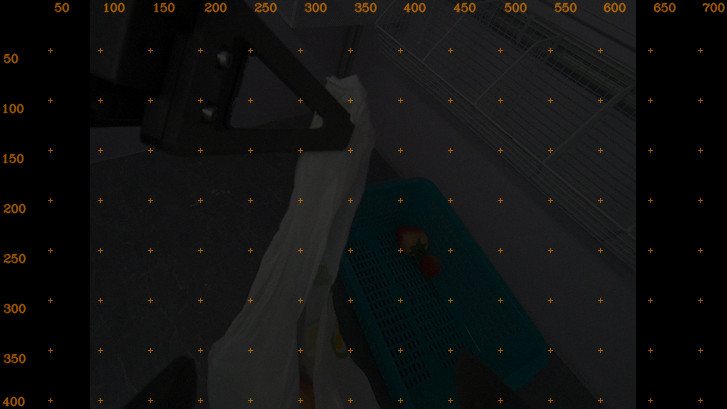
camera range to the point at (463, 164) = 0.69 m.
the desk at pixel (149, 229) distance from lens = 0.50 m.
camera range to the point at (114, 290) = 0.43 m.
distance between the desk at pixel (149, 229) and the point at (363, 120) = 0.53 m.
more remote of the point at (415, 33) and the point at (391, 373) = The point at (415, 33).
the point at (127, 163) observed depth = 0.56 m.
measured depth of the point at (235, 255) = 0.53 m.
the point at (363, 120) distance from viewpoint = 0.14 m.
